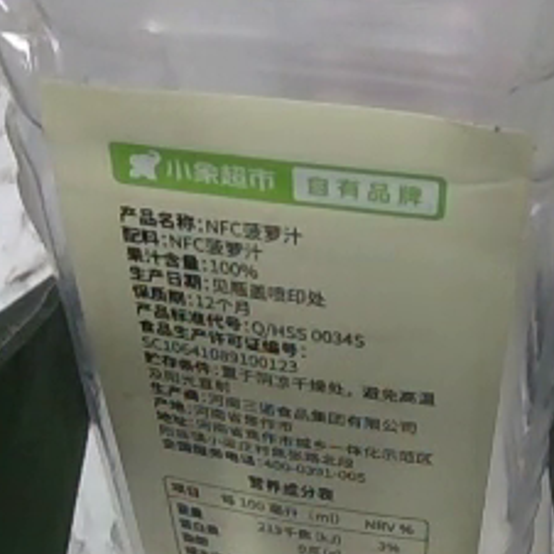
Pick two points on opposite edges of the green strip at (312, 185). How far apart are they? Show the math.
True size ≈ 3.5 cm
Edges: (114, 164), (445, 200)
Size in pixels = √((445 − 114)² + (200 − 164)²) = 333 px
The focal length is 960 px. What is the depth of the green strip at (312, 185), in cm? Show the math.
Depth = focal length × true size ÷ size in pixels = 960 × 3.5 ÷ 333 = 10.1 cm
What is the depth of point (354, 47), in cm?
9.1
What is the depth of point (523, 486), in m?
0.130
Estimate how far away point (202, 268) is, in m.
0.107
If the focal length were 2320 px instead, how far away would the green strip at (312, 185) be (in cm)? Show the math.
Depth = focal length × true size ÷ size in pixels = 2320 × 3.5 ÷ 333 = 24.4 cm
